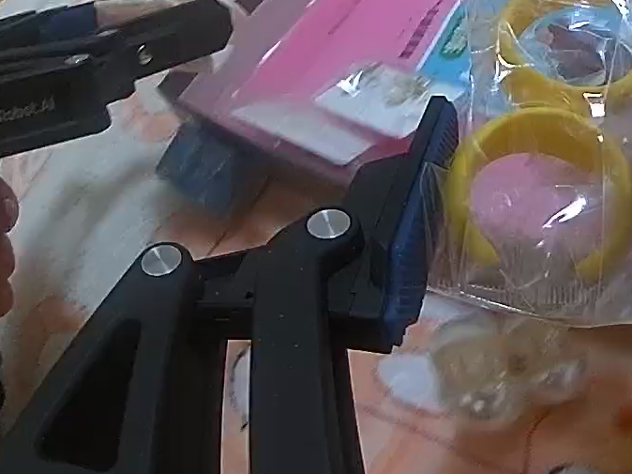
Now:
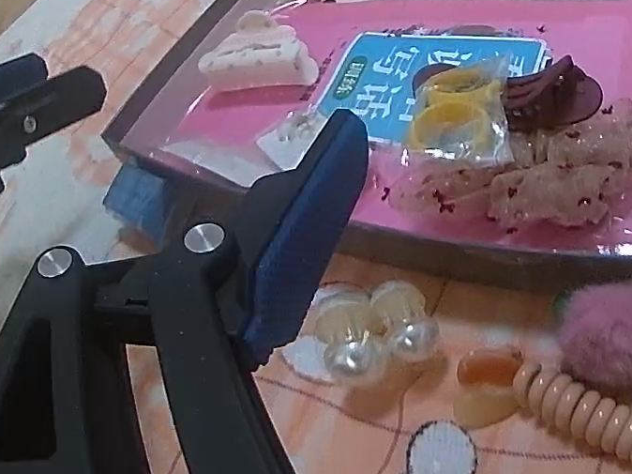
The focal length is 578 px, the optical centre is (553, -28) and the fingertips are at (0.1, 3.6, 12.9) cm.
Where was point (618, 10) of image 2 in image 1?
out of view
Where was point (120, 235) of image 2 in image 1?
[176, 209]
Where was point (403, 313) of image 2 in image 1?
[545, 345]
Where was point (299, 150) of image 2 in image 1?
[410, 119]
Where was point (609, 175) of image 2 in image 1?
out of view
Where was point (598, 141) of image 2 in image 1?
out of view
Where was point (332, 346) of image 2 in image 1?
[455, 381]
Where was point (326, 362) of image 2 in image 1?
[442, 396]
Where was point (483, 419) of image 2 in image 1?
[626, 465]
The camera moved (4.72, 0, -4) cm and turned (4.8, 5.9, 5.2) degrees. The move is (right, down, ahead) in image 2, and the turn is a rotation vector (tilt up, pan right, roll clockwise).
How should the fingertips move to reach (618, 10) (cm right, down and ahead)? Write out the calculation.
In image 1: out of view, so can't triangulate
Depth by eye ≈ 34.2 cm
Right of the camera = (x - centre x) × depth / focal length = (618 - 553) × 34.2 / 578 = 3.8 cm
Down from the camera = (y - centre y) × depth / focal length = (10 - (-28)) × 34.2 / 578 = 2.2 cm
Offset = (right, down, depth) - fingertips = (3.8, 2.2, 34.2) - (0.1, 3.6, 12.9) = (3.7, -1.4, 21.3) cm
Is that point where the fingertips would close? no
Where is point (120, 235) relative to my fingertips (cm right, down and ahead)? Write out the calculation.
In image 1: (176, 209)
Lens distortion: too large to triangulate
Depth by eye ≈ 21.7 cm
Right of the camera ≈ -23.0 cm
Down from the camera ≈ 13.9 cm
Offset = (right, down, depth) - fingertips = (-23.0, 13.9, 21.7) - (0.1, 3.6, 12.9) = (-23.1, 10.3, 8.8) cm
Is that point where the fingertips would close? no
